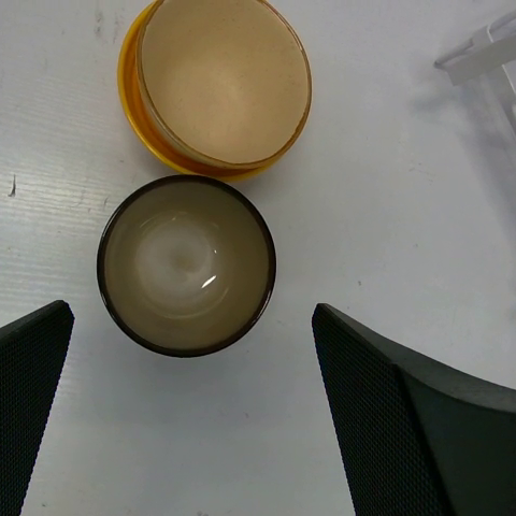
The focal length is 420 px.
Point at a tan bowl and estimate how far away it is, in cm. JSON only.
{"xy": [219, 74], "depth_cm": 30.0}
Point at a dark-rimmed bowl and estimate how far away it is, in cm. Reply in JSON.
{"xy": [187, 266], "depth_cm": 30.8}
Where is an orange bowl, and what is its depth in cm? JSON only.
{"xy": [126, 91], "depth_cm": 25.6}
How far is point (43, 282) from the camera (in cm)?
29.5
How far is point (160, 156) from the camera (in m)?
0.266
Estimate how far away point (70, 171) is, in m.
0.299
